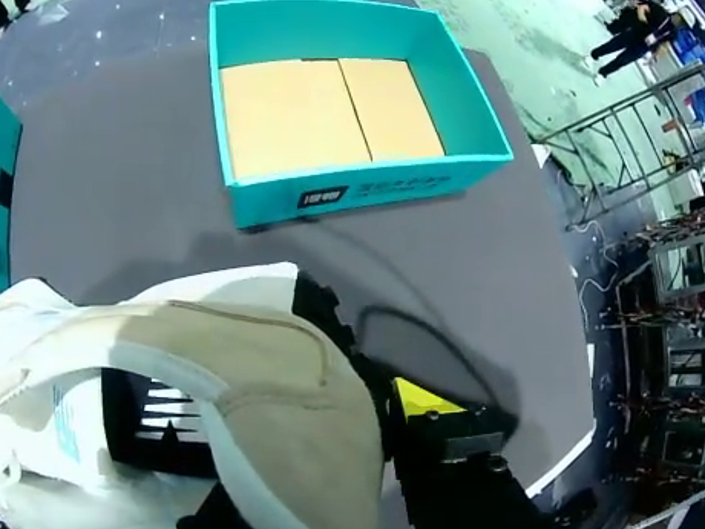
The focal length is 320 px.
**Question:** What distance is there between the spot at pixel (527, 486) and the spot at pixel (391, 477) (mm)?
**Answer:** 339mm.

**Question:** Where along the depth axis is the spot at pixel (573, 359), counting from the camera (mm)?
**Answer:** 559mm.

**Question:** Please give distance of the spot at pixel (439, 169) from the spot at pixel (593, 451). Measure in mm.
**Answer:** 2455mm.

**Question:** Need depth of the spot at pixel (276, 253) from the camera. Measure in mm.
**Answer:** 419mm.

**Question:** Estimate how far the spot at pixel (276, 253) lies from the spot at pixel (573, 359) in the physical scene. Measure in mm.
**Answer:** 631mm.

